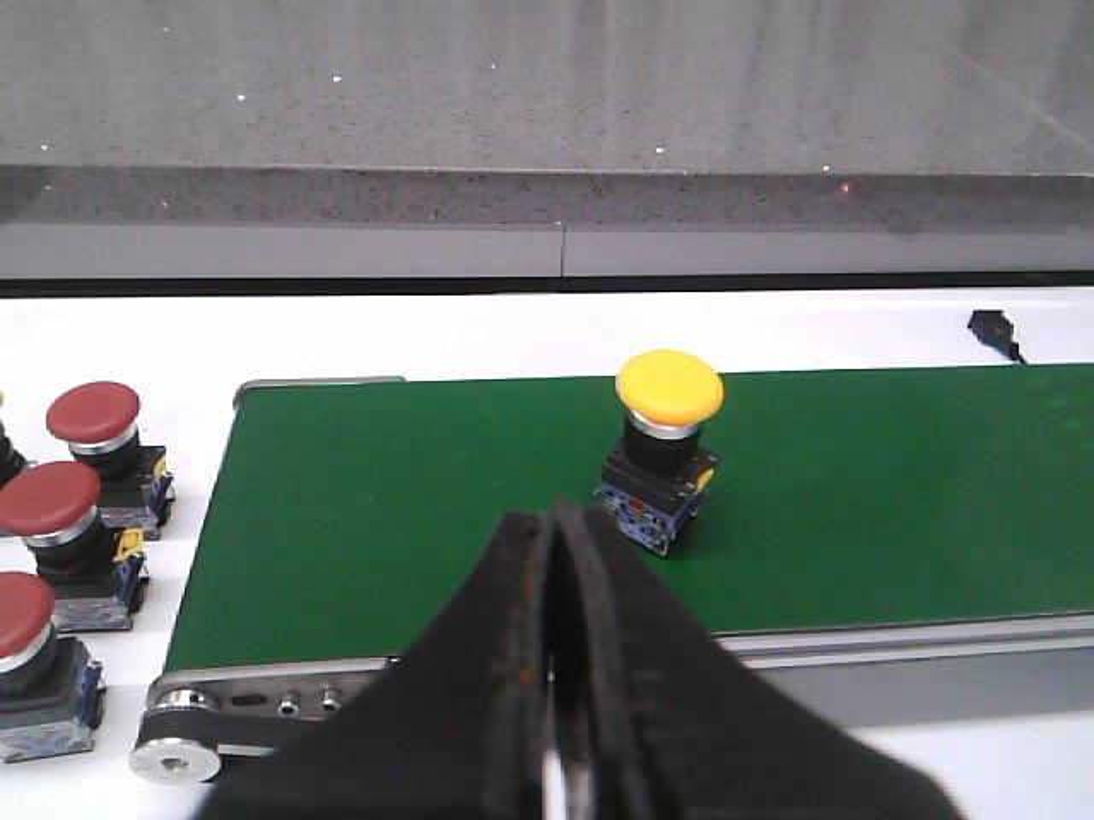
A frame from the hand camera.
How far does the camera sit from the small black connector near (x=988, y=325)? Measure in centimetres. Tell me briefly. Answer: The distance between the lens and the small black connector near (x=988, y=325) is 57.3cm.
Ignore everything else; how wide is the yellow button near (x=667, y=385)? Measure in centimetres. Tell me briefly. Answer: A grasp on the yellow button near (x=667, y=385) requires a jaw opening of about 3.8cm.
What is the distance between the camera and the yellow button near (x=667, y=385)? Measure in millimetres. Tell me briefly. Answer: Looking through the camera, the yellow button near (x=667, y=385) is about 303mm away.
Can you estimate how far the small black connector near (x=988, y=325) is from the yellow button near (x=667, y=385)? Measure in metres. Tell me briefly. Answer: distance from the yellow button near (x=667, y=385) to the small black connector near (x=988, y=325) is roughly 0.374m
